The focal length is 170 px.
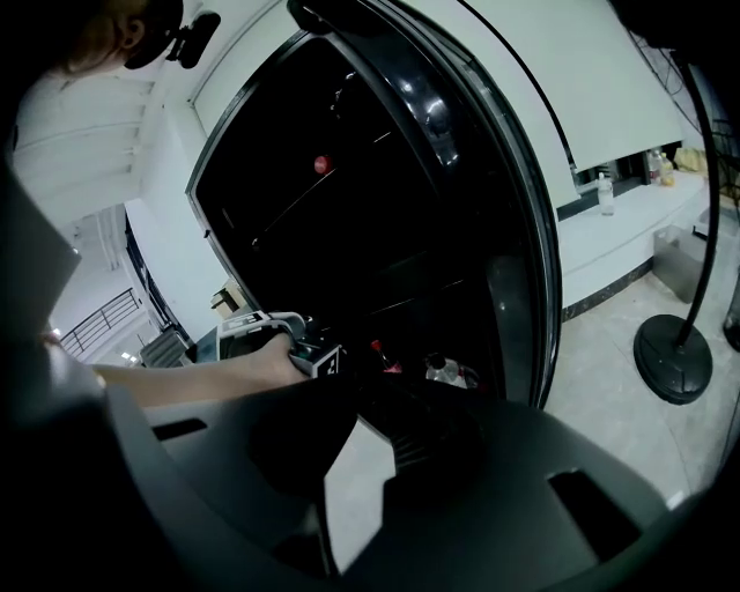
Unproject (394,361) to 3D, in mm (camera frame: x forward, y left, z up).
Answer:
(494, -76, -209)

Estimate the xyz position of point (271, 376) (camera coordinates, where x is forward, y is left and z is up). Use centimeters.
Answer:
(14.8, 9.6, -8.4)

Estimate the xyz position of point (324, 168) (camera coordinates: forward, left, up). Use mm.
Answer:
(231, 69, 189)

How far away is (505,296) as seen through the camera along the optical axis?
0.13m

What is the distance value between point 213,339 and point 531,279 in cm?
101.3

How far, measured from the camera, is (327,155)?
22.2 cm

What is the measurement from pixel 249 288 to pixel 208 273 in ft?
4.06

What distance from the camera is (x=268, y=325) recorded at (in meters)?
0.19

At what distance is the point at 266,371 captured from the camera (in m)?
0.15

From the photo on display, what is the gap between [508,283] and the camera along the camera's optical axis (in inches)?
4.83

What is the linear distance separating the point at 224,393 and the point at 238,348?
7.3 centimetres

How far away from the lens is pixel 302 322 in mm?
211

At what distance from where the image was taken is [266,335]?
194mm

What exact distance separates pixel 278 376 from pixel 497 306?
0.737 ft

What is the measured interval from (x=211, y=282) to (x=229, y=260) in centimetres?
125.4

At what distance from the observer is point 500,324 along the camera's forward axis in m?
0.15

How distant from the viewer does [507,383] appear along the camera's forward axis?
0.18 metres
